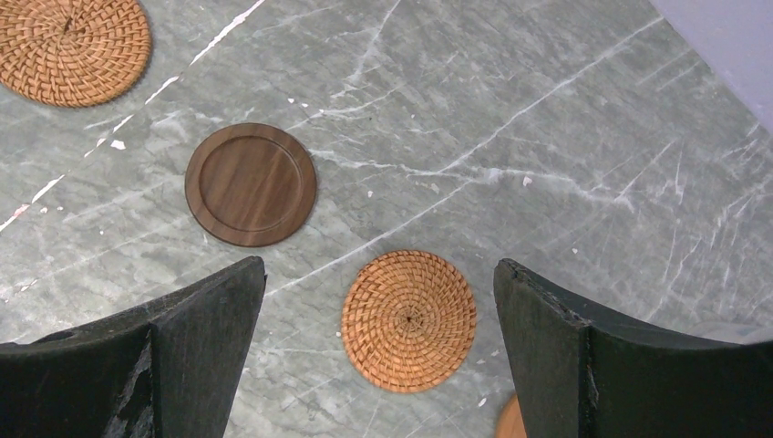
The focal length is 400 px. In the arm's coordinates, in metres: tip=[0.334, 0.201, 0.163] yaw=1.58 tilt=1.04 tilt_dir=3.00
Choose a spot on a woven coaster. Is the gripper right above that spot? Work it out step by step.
Woven coaster: pixel (409, 305)
Spot straight below the gripper: (338, 271)
Error right in the picture ≈ 0.055 m
Error up in the picture ≈ -0.026 m
Picture right, in the arm's axes = (cos(yaw), sin(yaw)) = (cos(1.58), sin(1.58)) = (-0.009, 1.000)
Picture up, in the arm's axes = (-sin(yaw), cos(yaw)) = (-1.000, -0.009)
Move = error right × picture right + error up × picture up = 0.055 × (-0.009, 1.000) + (-0.026) × (-1.000, -0.009) = (0.026, 0.055) m
Target = tip + move = (0.334, 0.201) + (0.026, 0.055) = (0.360, 0.256) m
Length of the move = √(0.026² + 0.055²) = 0.061 m
Lined up (within 0.02 m)? 0.061 ≥ 0.02, so no
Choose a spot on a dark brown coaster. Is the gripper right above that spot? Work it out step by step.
Dark brown coaster: pixel (251, 175)
Spot straight below the gripper: (338, 271)
Error right in the picture ≈ -0.064 m
Error up in the picture ≈ 0.068 m
Picture right, in the arm's axes = (cos(yaw), sin(yaw)) = (cos(1.58), sin(1.58)) = (-0.009, 1.000)
Picture up, in the arm's axes = (-sin(yaw), cos(yaw)) = (-1.000, -0.009)
Move = error right × picture right + error up × picture up = -0.064 × (-0.009, 1.000) + 0.068 × (-1.000, -0.009) = (-0.067, -0.065) m
Target = tip + move = (0.334, 0.201) + (-0.067, -0.065) = (0.267, 0.136) m
Length of the move = √((-0.067)² + (-0.065)²) = 0.093 m
Lined up (within 0.02 m)? 0.093 ≥ 0.02, so no
